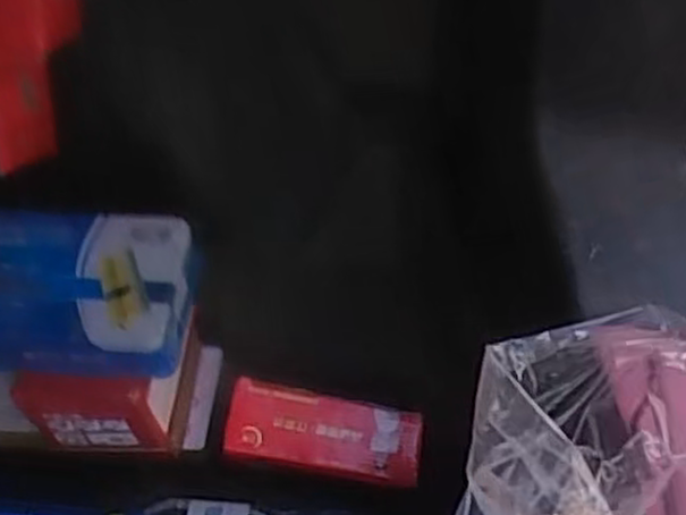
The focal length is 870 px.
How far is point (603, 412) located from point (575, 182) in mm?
391

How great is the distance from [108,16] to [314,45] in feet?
0.683

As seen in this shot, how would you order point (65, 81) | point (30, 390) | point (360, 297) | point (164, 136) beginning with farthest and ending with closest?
point (360, 297) → point (164, 136) → point (65, 81) → point (30, 390)

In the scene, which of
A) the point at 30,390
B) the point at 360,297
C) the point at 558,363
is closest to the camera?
the point at 558,363

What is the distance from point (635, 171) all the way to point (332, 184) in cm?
33.0

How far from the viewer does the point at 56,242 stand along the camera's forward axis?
1.989 ft

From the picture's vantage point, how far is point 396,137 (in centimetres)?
87.6

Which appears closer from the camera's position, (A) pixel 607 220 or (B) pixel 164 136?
(A) pixel 607 220

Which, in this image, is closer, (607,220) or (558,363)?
(558,363)

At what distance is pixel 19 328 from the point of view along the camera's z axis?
0.570 meters

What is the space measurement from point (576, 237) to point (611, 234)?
0.025 meters

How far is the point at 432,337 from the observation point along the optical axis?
33.97 inches

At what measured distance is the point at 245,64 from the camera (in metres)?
0.807

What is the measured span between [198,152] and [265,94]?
0.280 feet

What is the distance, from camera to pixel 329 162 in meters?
0.862

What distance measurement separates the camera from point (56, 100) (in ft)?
2.263

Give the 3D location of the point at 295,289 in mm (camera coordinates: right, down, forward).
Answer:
(-46, 31, 844)

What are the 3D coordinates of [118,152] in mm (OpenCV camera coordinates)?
(-189, -88, 744)

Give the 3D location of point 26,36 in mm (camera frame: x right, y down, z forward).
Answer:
(-213, -149, 598)

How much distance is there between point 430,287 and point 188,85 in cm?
31.3

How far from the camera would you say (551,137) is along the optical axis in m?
0.633

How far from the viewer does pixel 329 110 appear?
84.6 cm

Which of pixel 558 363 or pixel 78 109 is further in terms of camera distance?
pixel 78 109
